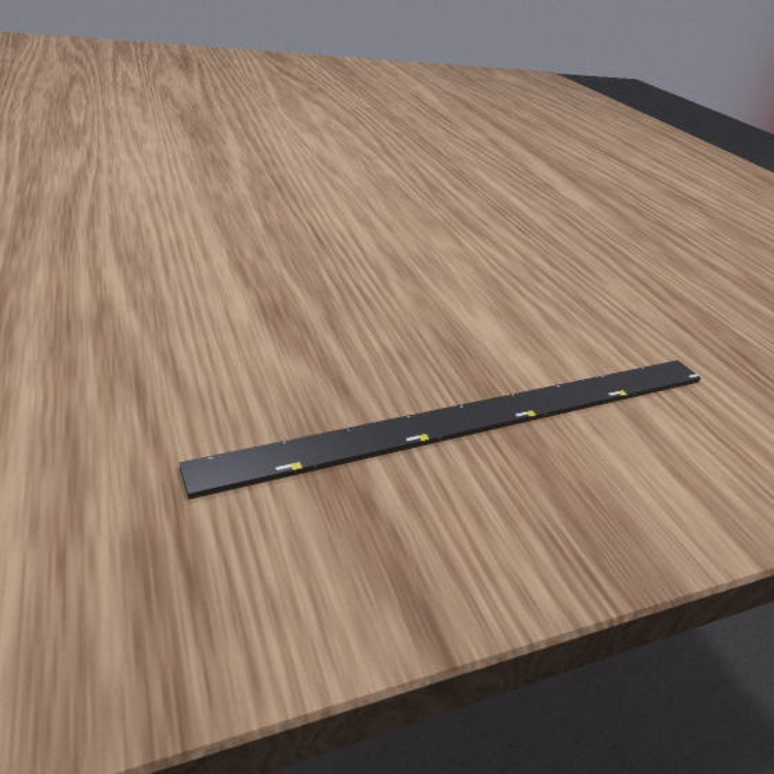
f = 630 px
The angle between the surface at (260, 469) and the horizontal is 1 degree.
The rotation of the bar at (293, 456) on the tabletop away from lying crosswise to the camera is 25 degrees.
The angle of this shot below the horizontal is 37 degrees.
